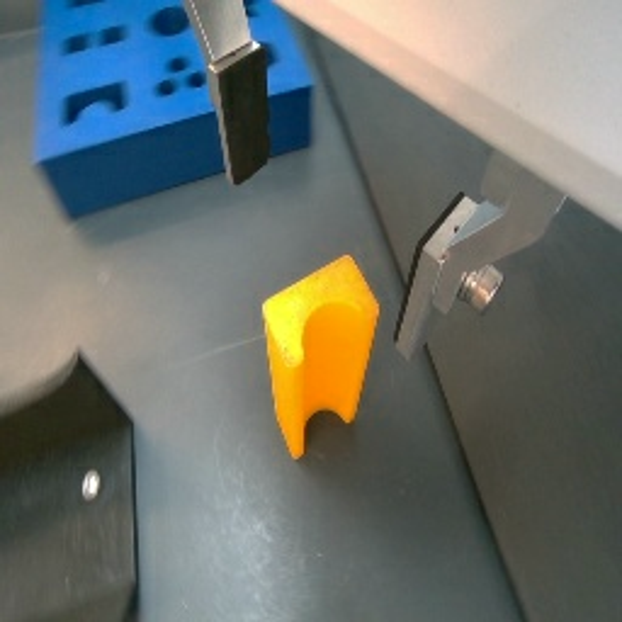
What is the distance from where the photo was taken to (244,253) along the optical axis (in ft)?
1.029

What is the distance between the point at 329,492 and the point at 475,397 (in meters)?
0.102

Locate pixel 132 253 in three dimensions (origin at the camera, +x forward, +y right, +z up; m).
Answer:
(0.314, -0.143, 0.036)

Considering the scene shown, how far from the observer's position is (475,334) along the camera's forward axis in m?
0.244

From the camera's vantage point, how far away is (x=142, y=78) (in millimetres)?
329

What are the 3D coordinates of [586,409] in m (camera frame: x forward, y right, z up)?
(0.195, 0.147, -0.038)

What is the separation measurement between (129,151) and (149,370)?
13.9 centimetres

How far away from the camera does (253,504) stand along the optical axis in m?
0.234

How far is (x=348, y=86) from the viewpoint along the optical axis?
0.375 m

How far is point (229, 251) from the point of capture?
315mm

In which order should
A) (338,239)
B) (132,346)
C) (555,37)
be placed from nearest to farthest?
(555,37), (132,346), (338,239)

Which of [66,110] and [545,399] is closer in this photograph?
[545,399]

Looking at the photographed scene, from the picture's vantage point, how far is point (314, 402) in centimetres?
24.0

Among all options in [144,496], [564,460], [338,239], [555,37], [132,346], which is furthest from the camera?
[338,239]

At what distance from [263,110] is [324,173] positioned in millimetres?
221

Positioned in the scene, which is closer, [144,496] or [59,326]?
[144,496]

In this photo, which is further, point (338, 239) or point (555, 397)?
point (338, 239)

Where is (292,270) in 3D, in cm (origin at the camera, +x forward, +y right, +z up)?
(30.7, -0.9, 2.4)

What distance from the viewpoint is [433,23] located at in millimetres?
72

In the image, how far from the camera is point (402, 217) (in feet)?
0.989

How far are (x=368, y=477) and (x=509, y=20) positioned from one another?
0.694ft

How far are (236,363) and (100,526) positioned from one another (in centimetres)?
11.1

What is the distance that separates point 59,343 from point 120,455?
9.2 centimetres
